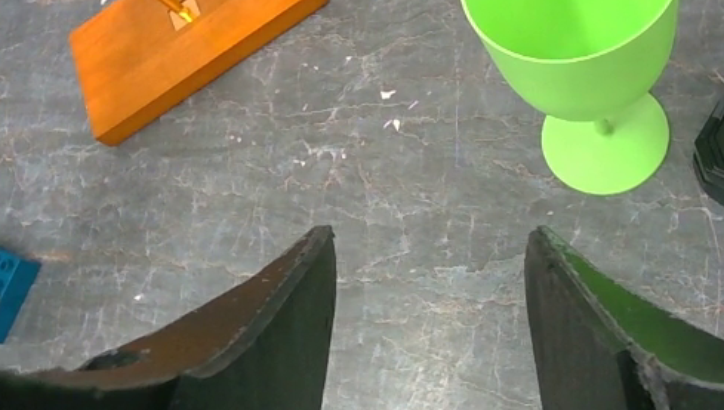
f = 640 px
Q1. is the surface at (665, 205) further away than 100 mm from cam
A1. Yes.

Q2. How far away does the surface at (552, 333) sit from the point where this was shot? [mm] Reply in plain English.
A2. Its depth is about 114 mm.

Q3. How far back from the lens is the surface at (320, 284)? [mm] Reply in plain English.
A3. Around 132 mm.

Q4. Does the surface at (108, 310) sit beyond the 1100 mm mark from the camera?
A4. No.

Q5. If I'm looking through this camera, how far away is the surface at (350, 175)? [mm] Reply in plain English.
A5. I'd estimate 435 mm.

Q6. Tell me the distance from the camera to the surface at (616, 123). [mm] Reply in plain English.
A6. That's 362 mm.

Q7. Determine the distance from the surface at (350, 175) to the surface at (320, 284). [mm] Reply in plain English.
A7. 306 mm or so.

